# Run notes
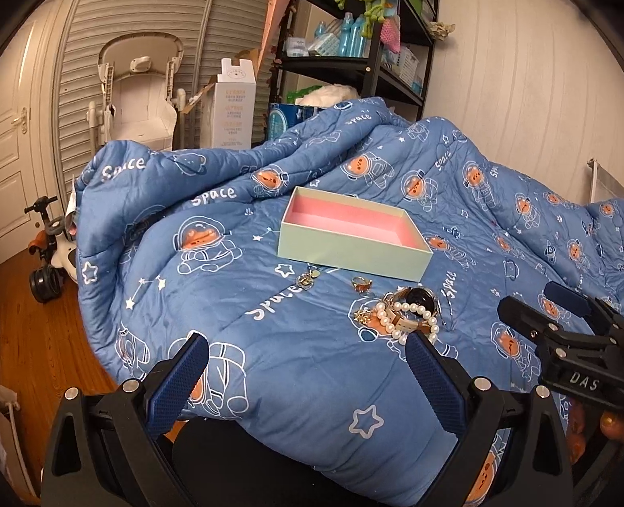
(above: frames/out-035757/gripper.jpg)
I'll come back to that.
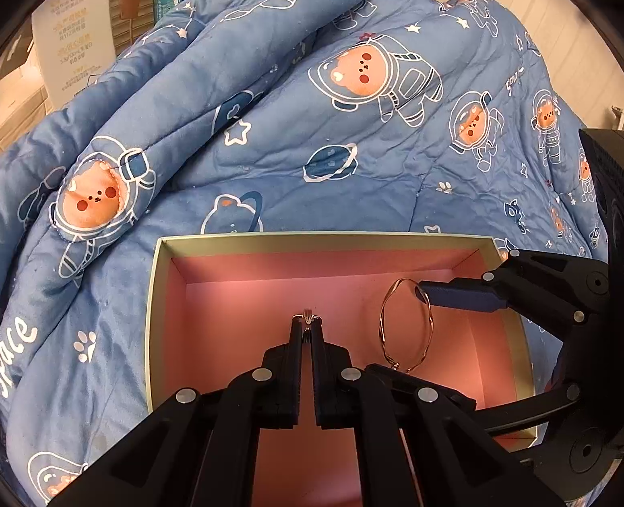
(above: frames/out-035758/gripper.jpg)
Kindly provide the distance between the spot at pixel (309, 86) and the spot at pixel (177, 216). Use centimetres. 12.7 cm
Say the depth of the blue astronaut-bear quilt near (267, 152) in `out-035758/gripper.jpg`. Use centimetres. 17.0 cm
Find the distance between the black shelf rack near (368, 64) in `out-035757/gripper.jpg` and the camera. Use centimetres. 66.3 cm
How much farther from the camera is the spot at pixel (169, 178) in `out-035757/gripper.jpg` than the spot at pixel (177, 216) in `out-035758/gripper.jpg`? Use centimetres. 14.6 cm
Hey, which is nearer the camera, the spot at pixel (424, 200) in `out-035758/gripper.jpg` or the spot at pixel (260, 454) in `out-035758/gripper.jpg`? The spot at pixel (260, 454) in `out-035758/gripper.jpg`
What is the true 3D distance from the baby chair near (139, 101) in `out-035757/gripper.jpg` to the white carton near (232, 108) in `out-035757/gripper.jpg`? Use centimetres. 86.9 cm
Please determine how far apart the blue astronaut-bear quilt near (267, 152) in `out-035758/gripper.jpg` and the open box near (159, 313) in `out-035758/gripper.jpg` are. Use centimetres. 13.4 cm
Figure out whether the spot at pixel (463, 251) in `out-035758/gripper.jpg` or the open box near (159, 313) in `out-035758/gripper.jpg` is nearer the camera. The open box near (159, 313) in `out-035758/gripper.jpg`
